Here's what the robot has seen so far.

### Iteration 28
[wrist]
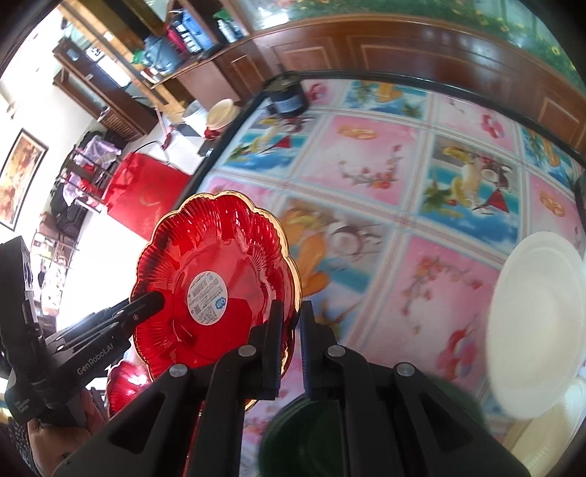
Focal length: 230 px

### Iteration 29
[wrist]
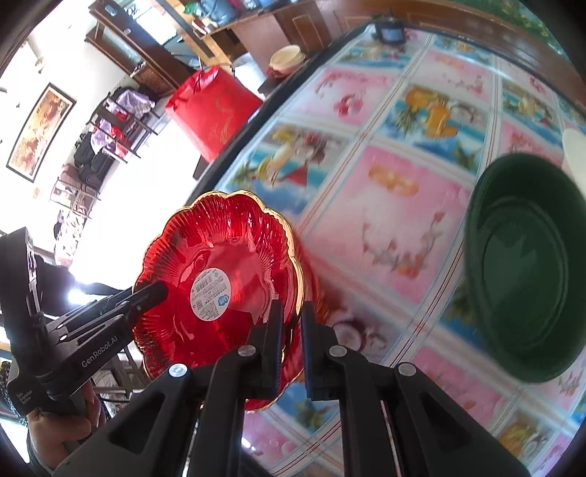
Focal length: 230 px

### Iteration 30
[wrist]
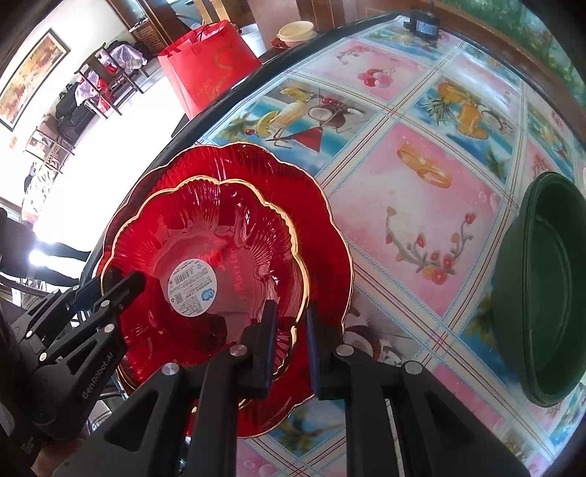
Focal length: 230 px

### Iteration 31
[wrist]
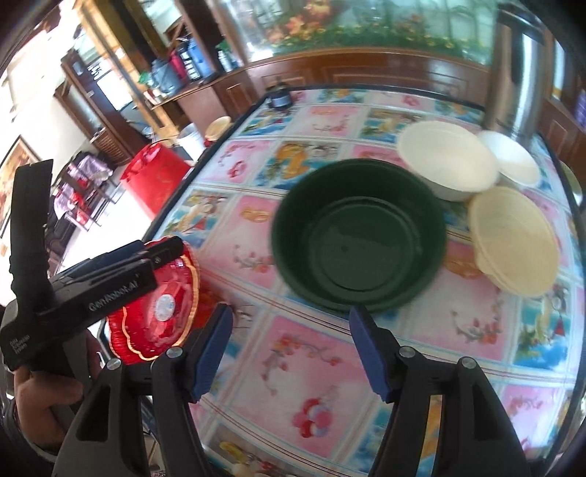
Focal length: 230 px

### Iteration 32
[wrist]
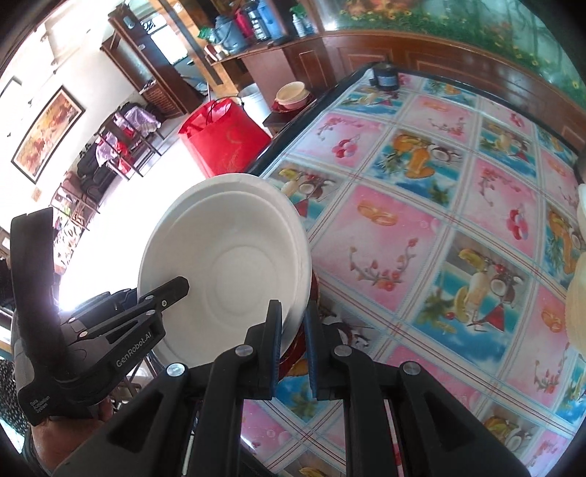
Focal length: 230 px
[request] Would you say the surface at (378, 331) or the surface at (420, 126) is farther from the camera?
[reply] the surface at (420, 126)
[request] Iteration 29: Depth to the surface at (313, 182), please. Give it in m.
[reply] 0.234 metres
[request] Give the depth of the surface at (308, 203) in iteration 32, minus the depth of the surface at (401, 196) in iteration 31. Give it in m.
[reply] 0.077 metres
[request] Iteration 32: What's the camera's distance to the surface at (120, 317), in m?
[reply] 0.112 metres
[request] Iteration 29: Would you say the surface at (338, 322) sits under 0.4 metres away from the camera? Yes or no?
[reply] yes
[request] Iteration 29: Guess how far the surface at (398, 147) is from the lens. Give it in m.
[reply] 0.205 metres
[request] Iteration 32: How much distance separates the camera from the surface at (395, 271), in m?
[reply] 0.227 metres
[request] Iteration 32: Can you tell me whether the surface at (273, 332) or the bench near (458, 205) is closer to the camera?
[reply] the surface at (273, 332)
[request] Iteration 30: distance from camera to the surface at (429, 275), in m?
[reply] 0.138 metres
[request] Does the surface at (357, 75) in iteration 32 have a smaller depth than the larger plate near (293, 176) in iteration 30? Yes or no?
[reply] no
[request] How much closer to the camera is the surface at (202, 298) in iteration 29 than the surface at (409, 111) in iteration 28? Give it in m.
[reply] 0.071 metres
